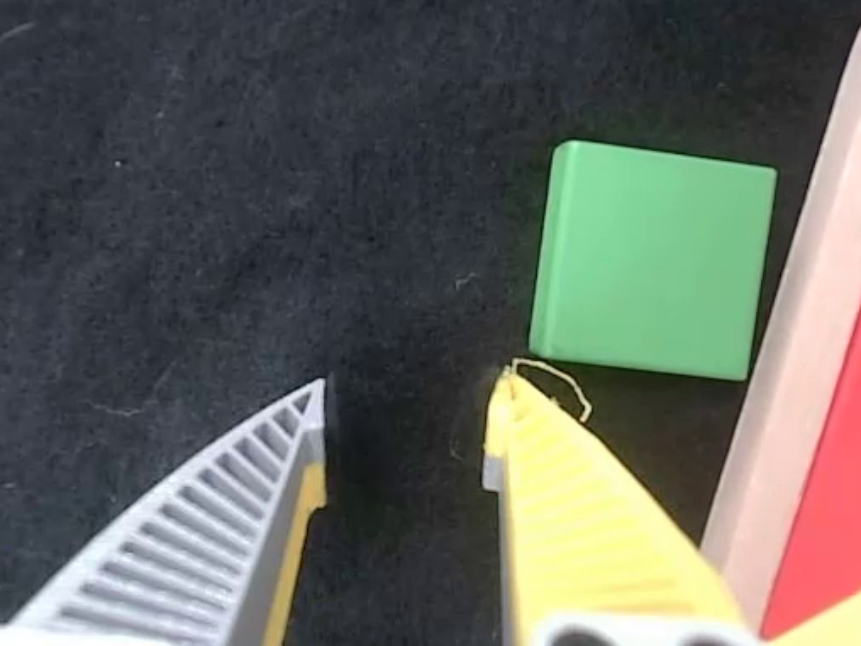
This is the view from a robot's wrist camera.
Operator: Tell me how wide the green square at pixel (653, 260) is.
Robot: 1.4 in
